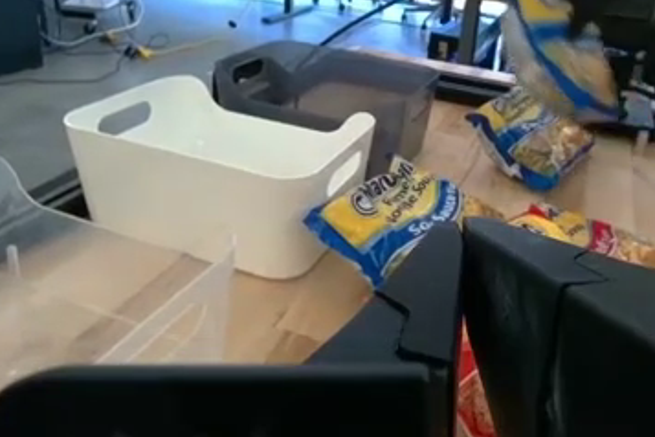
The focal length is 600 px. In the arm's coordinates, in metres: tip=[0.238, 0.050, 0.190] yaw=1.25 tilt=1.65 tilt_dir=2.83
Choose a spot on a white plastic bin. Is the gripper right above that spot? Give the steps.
White plastic bin: at (197, 171)
Where the gripper would land: below the picture
Error right in the picture ~ -0.133 m
Error up in the picture ~ 0.261 m
Picture right, in the arm's axes = (cos(yaw), sin(yaw)) = (cos(1.25), sin(1.25)) = (0.315, 0.949)
Picture up, in the arm's axes = (-sin(yaw), cos(yaw)) = (-0.949, 0.315)
Move = error right * picture right + error up * picture up = -0.133 * (0.315, 0.949) + 0.261 * (-0.949, 0.315) = (-0.290, -0.044) m
New position = tip + move = (0.238, 0.050) + (-0.290, -0.044) = (-0.052, 0.006) m
Length of the move = sqrt((-0.290)**2 + (-0.044)**2) = 0.293 m
Lined up (within 0.02 m)? 0.293 >= 0.02, so no
